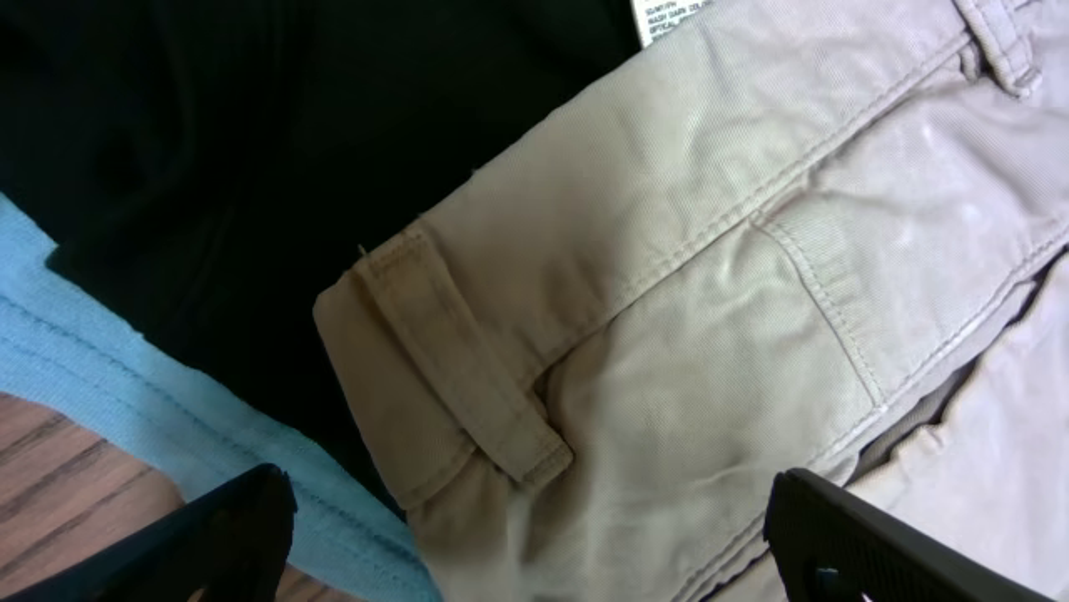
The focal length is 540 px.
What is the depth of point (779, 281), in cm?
10.9
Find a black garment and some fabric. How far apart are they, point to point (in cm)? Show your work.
Black garment: at (239, 132), depth: about 9.4 cm
Fabric: at (692, 291), depth: about 10.6 cm
Gap in the image plane: about 8.7 cm
Depth gap = 10.6 - 9.4 = 1.2 cm
Total distance = sqrt(gap in the image plane^2 + depth gap^2) = sqrt(8.7^2 + 1.2^2) = 8.8 cm
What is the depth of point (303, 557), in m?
0.124
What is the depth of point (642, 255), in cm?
10.5
